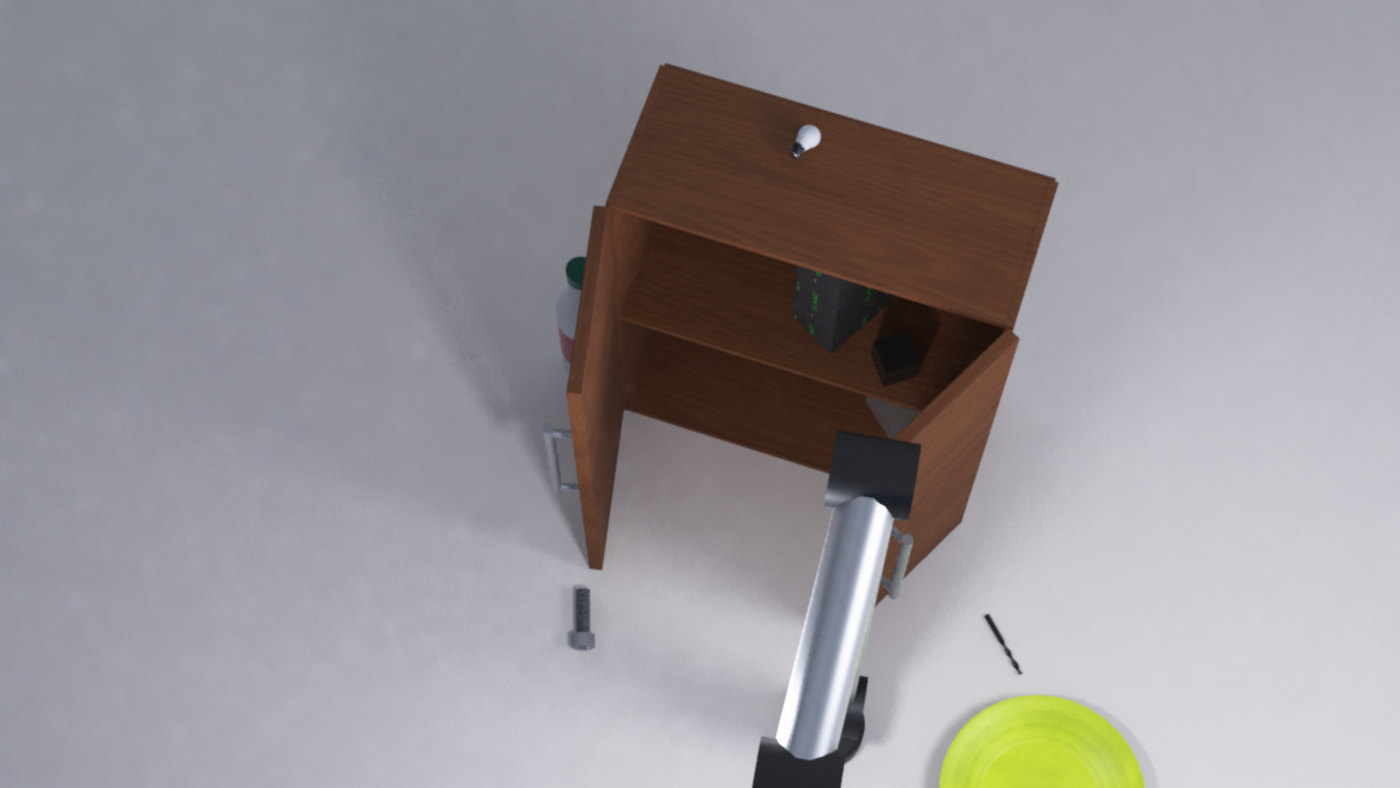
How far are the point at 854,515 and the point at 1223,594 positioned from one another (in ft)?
2.543

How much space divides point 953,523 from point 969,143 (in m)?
0.480

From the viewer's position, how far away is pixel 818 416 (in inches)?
101.58

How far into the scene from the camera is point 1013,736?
8.017ft

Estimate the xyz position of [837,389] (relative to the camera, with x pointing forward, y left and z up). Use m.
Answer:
(2.592, -0.152, 0.005)

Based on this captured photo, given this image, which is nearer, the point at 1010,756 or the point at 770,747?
the point at 770,747

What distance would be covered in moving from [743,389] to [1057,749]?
518mm

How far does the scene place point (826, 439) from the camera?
257.0cm

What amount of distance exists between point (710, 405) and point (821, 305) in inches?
13.69

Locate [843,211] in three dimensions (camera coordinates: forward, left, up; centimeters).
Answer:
(213.0, -13.0, 16.6)

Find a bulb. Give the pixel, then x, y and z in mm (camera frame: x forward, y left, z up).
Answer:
(804, 141), at (2138, -95, 230)

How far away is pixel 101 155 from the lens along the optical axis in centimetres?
271.0

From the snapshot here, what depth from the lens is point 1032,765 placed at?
2436mm

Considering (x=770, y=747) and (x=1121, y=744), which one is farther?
(x=1121, y=744)

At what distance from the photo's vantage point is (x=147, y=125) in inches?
107.30

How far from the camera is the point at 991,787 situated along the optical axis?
242.7cm

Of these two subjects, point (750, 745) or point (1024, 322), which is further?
point (1024, 322)

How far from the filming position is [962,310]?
2093 millimetres
